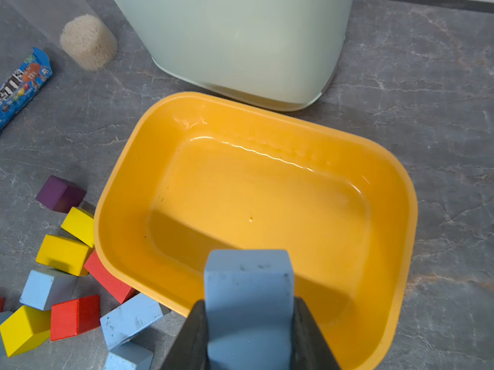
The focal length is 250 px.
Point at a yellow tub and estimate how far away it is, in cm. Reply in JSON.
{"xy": [229, 174], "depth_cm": 27.3}
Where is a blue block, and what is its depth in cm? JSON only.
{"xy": [249, 277], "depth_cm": 7.9}
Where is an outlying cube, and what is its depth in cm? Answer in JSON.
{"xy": [76, 314], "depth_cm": 23.3}
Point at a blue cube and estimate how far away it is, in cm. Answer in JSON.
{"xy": [49, 286], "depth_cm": 24.6}
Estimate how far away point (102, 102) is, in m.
0.340
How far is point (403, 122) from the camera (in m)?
0.263
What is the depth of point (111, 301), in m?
0.261
